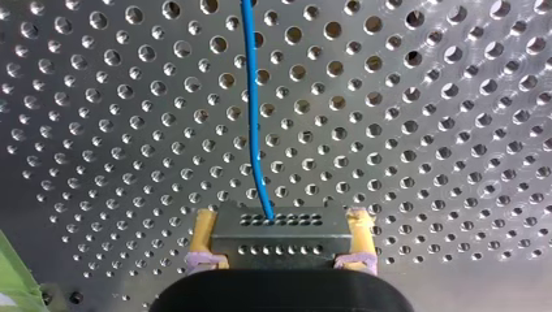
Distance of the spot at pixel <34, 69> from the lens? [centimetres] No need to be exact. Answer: 22 cm
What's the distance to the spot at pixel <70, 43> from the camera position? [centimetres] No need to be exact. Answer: 21 cm
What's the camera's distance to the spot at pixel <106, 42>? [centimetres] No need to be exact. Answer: 21 cm
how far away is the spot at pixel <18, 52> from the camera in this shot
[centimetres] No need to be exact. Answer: 22 cm
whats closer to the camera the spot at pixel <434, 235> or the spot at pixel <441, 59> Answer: the spot at pixel <441, 59>
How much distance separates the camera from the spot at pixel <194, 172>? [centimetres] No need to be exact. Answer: 26 cm
